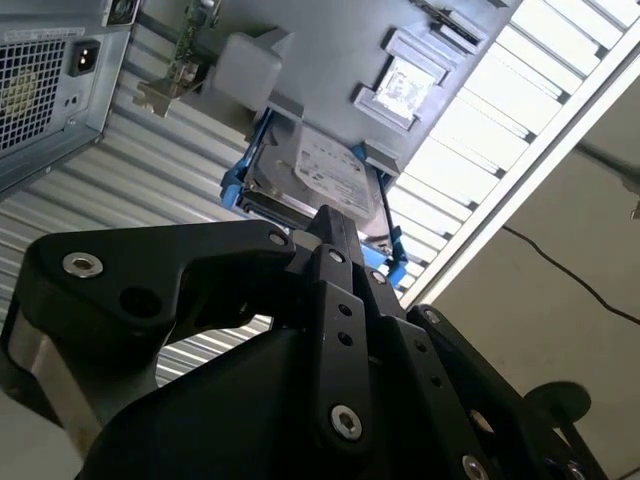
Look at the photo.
point (382, 424) camera depth (inches)	3.0
point (63, 240)–point (156, 338) distance (inches)	1.0
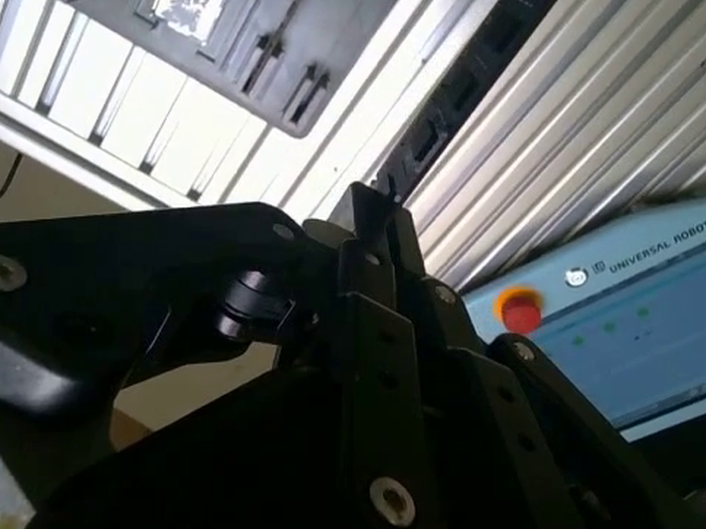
point (12, 519) camera depth (inches)	2.5
point (683, 352)–point (12, 519) distance (inches)	20.6
